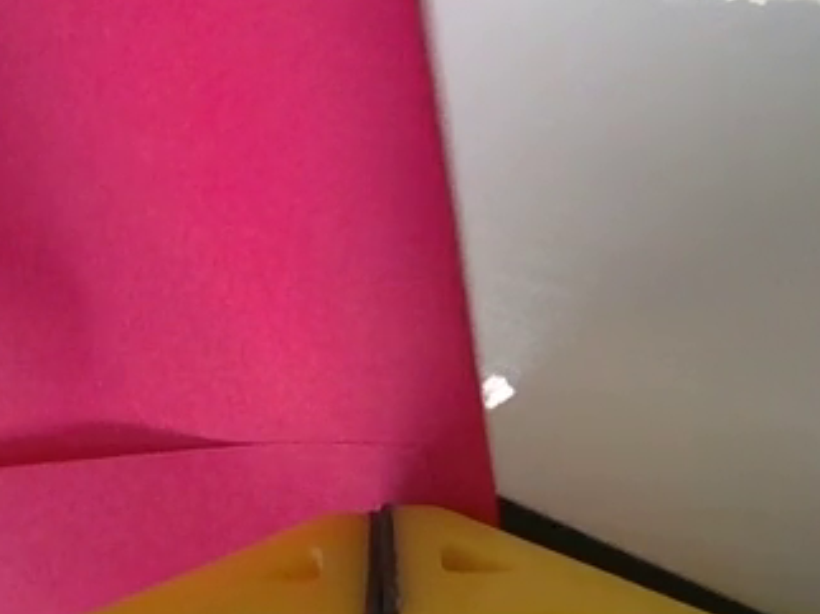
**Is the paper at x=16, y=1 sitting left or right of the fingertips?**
Left

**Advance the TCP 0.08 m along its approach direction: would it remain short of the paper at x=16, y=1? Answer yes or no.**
No

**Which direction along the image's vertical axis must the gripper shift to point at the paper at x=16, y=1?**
Up

